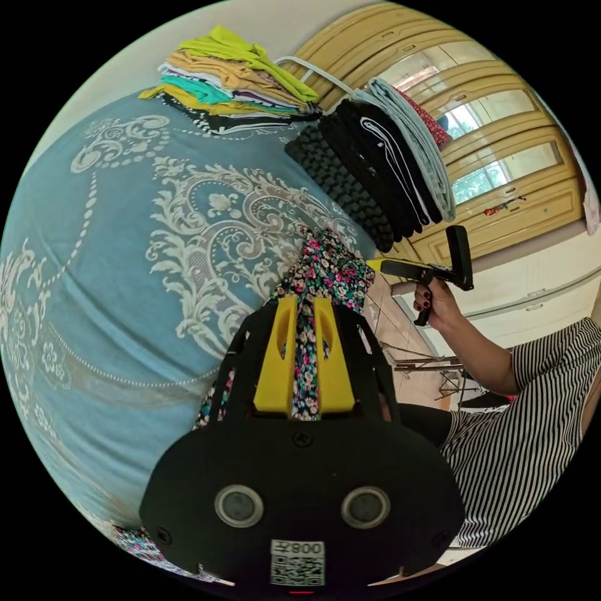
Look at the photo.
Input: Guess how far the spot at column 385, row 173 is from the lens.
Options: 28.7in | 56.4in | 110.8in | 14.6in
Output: 14.6in
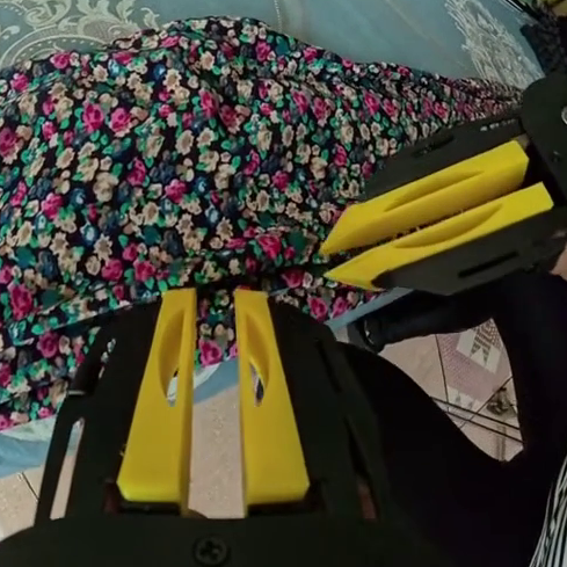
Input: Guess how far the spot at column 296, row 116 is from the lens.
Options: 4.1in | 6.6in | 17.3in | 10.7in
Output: 10.7in
